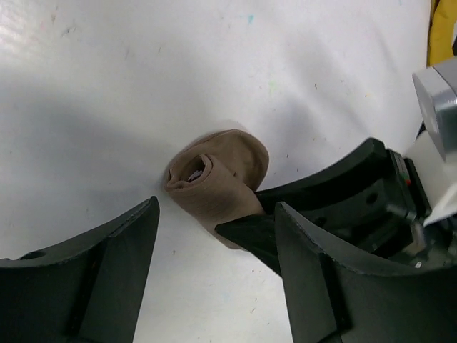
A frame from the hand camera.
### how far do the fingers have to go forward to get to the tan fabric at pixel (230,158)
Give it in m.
Ignoring sideways offset, the tan fabric at pixel (230,158) is ahead of the fingertips along the gripper's pointing direction by 0.067 metres.

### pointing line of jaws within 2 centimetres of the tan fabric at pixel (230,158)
No

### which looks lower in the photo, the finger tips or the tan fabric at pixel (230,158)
In the photo, the finger tips appear lower than the tan fabric at pixel (230,158).

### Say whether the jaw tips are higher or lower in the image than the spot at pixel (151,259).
In the image, the jaw tips appear higher than the spot at pixel (151,259).

